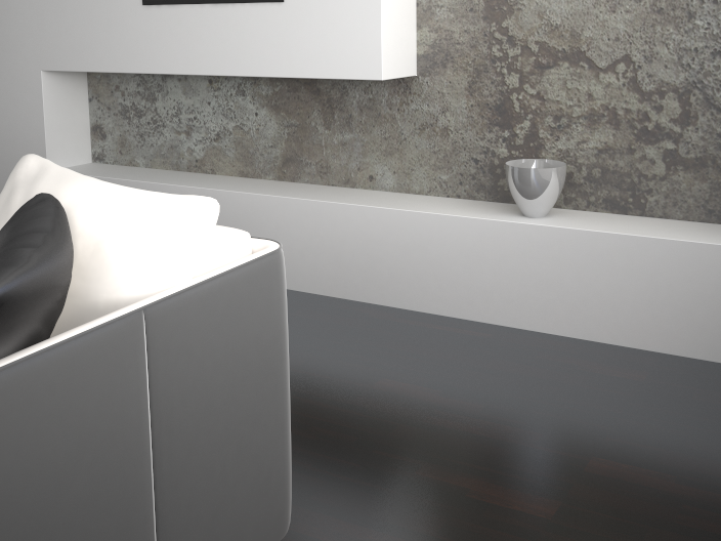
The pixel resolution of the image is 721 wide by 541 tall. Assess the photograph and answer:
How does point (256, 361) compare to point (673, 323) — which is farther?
point (673, 323)

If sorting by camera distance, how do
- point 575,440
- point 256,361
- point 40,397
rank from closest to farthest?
1. point 40,397
2. point 256,361
3. point 575,440

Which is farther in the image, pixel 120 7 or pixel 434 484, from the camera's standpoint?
pixel 120 7

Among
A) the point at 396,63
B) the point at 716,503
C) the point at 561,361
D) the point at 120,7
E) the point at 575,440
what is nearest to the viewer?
the point at 716,503

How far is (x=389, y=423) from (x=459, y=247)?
94 centimetres

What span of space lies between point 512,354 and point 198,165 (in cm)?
189

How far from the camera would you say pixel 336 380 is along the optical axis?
2.85 m

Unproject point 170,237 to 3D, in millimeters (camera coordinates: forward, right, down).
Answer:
(1590, -332, -59)

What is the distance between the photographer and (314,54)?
342 centimetres

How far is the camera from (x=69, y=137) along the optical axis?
4417 mm

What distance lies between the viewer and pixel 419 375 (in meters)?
2.88

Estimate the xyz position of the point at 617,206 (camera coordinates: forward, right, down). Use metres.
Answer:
(3.26, 0.93, -0.23)

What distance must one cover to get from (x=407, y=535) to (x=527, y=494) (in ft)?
1.08

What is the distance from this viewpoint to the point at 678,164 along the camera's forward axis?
311 cm

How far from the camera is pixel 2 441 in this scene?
1.24 metres

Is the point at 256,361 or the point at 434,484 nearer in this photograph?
the point at 256,361

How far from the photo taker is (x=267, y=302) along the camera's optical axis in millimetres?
1770

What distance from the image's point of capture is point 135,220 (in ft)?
5.27

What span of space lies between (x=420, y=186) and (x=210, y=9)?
1.13 meters

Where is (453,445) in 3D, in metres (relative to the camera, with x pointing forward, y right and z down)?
(2.44, 0.24, 0.45)

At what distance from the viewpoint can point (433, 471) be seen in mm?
2309

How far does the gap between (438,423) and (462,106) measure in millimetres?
1396

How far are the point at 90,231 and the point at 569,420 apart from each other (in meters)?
1.50
